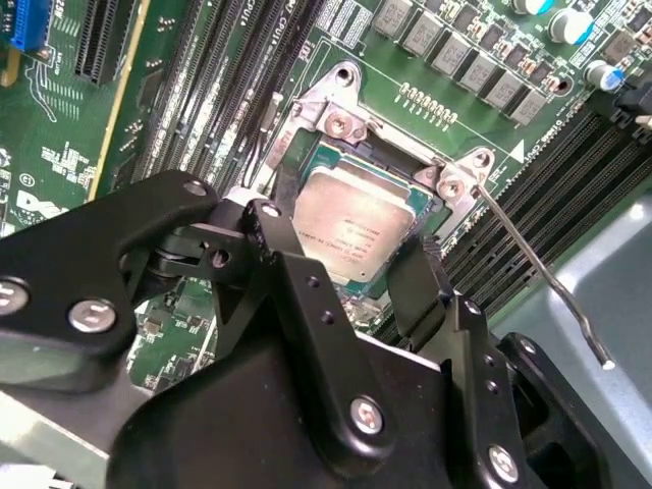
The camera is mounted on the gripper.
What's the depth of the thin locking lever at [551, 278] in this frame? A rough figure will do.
It's about 11 cm away.

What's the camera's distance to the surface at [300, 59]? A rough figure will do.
Maybe 12 cm.

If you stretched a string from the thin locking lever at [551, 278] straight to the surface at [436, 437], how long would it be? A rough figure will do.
About 6 cm, straight-line.

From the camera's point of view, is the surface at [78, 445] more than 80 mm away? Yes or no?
No

